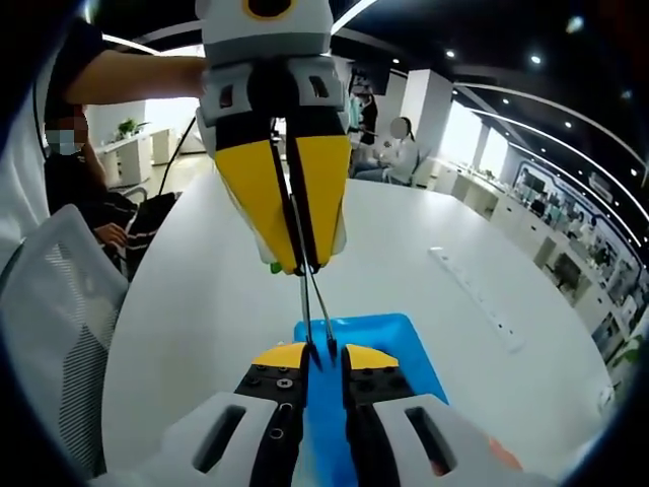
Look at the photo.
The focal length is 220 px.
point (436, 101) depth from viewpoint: 297.4 centimetres
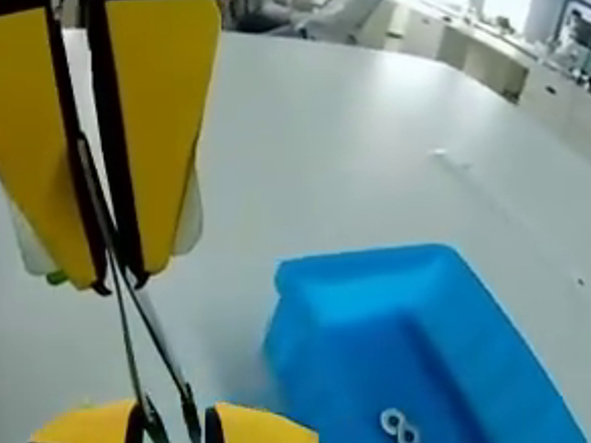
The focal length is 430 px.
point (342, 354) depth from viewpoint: 22.8 centimetres
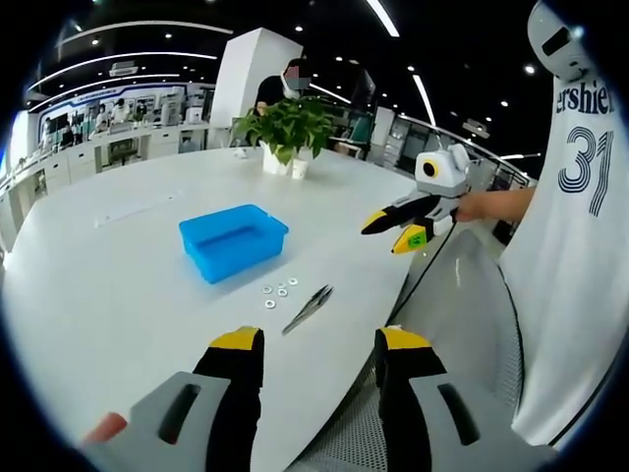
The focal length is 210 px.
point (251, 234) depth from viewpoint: 40.9 centimetres
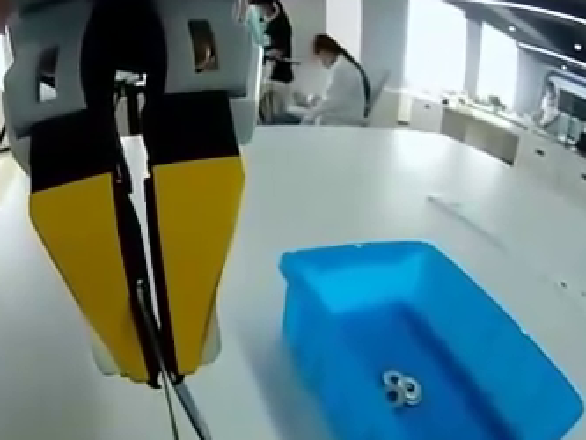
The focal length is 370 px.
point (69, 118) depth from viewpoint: 8.8 centimetres
